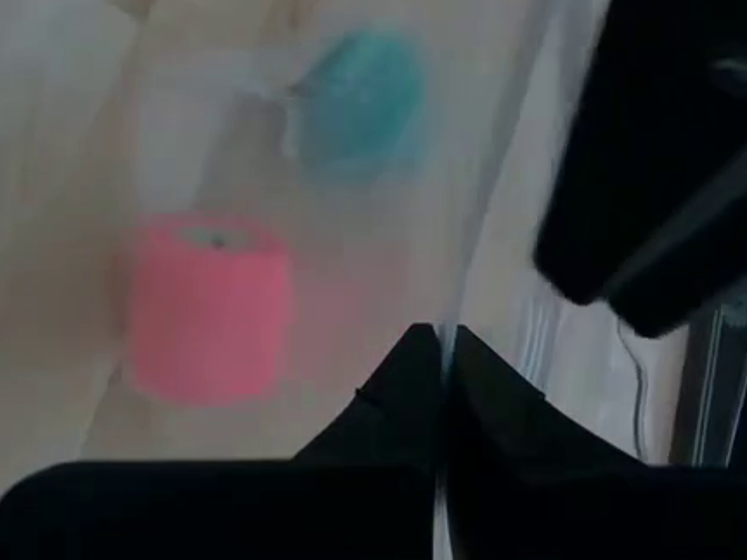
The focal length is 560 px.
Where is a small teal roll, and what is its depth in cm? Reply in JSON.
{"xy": [361, 91], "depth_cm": 28.4}
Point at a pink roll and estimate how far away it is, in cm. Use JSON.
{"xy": [210, 314], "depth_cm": 23.2}
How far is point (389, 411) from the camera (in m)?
0.069
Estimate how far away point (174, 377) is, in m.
0.221
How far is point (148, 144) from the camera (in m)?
0.217
